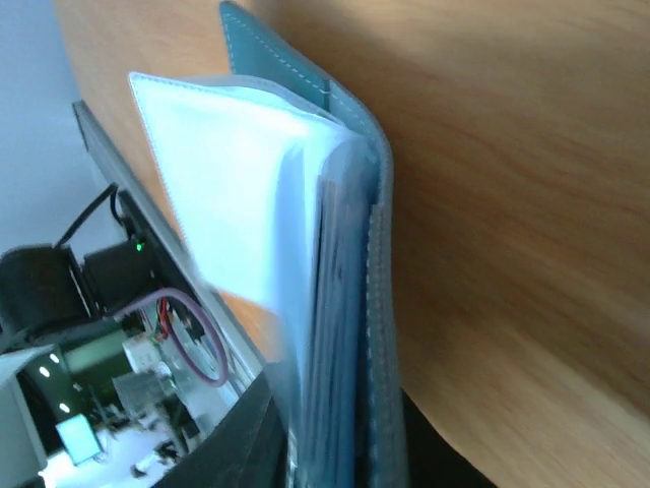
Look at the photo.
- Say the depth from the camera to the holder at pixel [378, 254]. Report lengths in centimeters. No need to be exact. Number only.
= 8
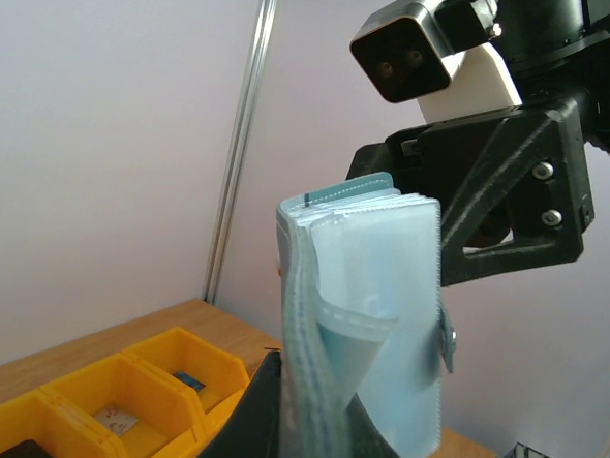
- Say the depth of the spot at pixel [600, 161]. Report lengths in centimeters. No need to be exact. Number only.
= 63
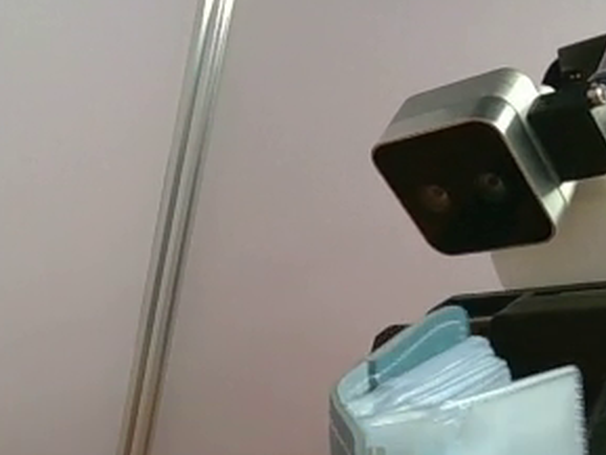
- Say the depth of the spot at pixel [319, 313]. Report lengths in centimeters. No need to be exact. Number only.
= 87
